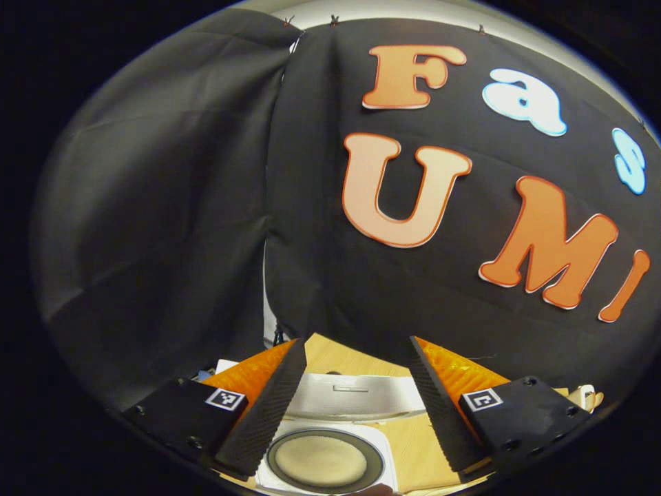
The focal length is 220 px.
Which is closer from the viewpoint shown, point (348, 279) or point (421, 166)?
point (421, 166)

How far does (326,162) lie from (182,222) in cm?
46.8

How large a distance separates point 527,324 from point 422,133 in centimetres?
62.2

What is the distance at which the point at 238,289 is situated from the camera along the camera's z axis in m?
0.806

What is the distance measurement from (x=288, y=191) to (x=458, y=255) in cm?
57.2

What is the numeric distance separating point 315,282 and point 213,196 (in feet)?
1.706

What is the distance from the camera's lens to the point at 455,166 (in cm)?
40.0

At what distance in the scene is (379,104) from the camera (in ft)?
1.507

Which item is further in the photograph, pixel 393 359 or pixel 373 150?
pixel 393 359

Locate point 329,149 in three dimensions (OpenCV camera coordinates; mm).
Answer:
(-10, -338, 610)

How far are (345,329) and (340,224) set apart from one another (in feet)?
1.505

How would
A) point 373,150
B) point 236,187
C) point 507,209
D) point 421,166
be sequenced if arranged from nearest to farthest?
1. point 507,209
2. point 421,166
3. point 373,150
4. point 236,187

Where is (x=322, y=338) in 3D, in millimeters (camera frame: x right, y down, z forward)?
(-34, 358, 709)

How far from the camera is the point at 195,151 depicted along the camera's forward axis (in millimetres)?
452

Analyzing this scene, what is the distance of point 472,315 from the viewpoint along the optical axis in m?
0.470

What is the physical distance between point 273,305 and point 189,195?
2.204ft

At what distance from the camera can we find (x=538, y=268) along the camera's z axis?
0.335m

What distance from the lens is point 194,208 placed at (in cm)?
52.9

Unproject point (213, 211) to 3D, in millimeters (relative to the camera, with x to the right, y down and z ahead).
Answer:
(-359, -124, 598)

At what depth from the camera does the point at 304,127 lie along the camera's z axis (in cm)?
60.8

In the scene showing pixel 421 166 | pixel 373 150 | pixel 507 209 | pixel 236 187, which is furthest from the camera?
pixel 236 187

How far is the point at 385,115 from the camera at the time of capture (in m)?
0.462
